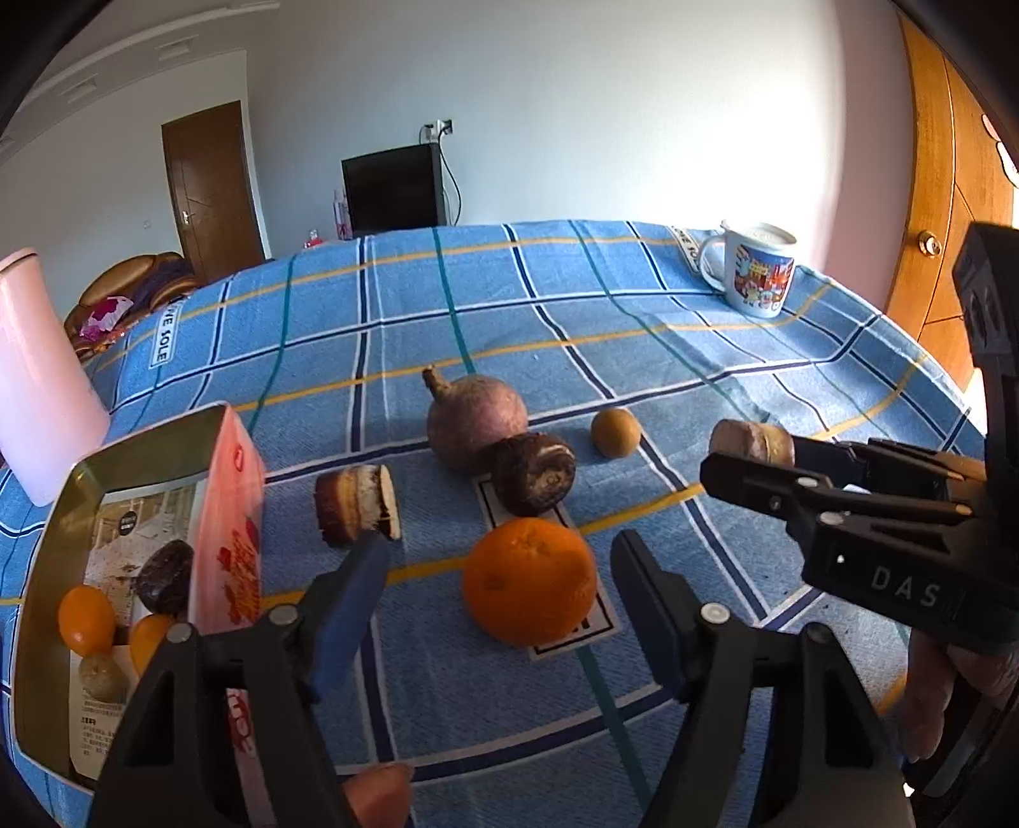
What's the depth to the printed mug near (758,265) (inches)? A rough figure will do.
That's 12 inches.

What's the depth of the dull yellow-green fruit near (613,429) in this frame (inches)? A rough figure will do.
About 7 inches.

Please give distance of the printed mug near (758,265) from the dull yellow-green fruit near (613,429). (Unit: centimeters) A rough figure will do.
Around 30 centimeters.

